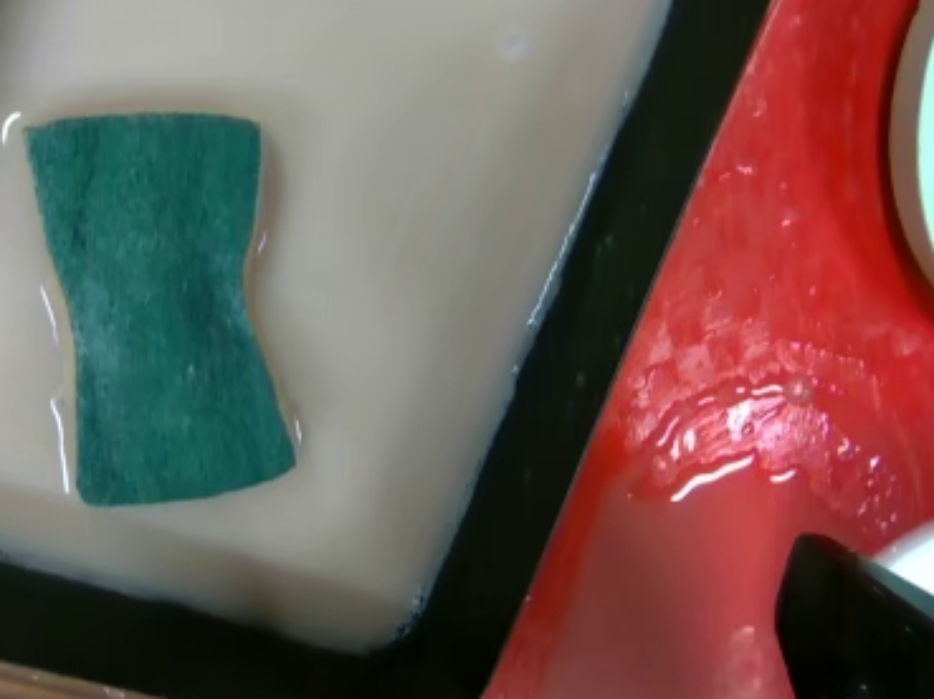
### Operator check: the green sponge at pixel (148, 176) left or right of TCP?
Left

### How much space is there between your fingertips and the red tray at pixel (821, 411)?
24.2 cm

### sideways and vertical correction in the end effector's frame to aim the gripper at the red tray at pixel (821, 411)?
15.5 cm right; 8.8 cm down

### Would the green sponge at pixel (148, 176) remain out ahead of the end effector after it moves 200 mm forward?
No

